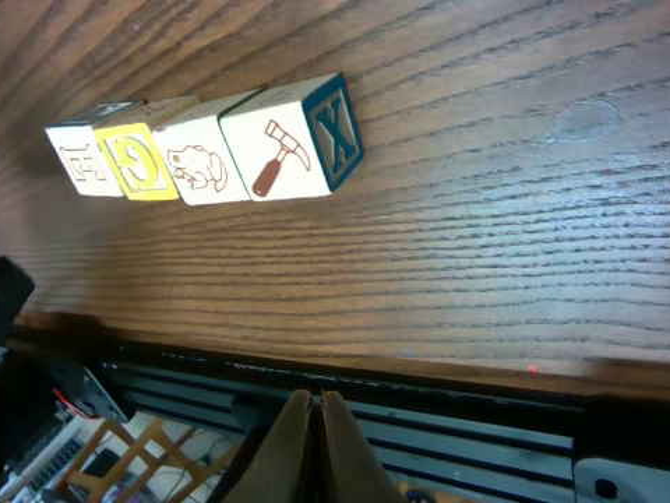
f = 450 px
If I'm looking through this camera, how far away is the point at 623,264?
Looks like 5.6 in.
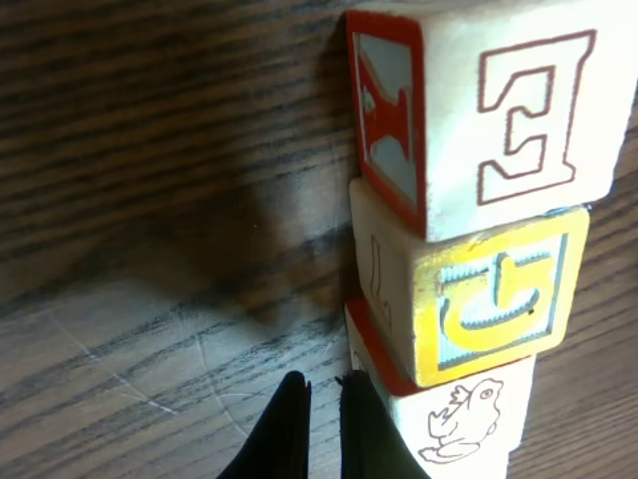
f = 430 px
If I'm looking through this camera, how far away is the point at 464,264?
Looks like 2.5 in.
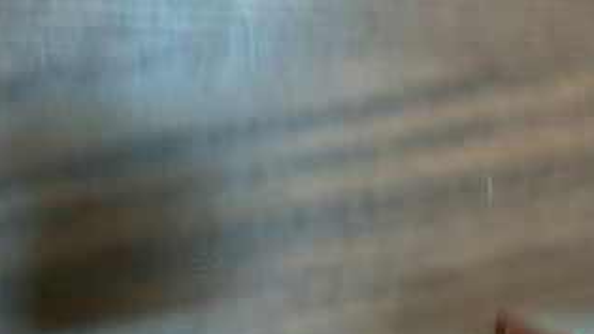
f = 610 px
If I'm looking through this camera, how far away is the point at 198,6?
Looks like 5.3 in.
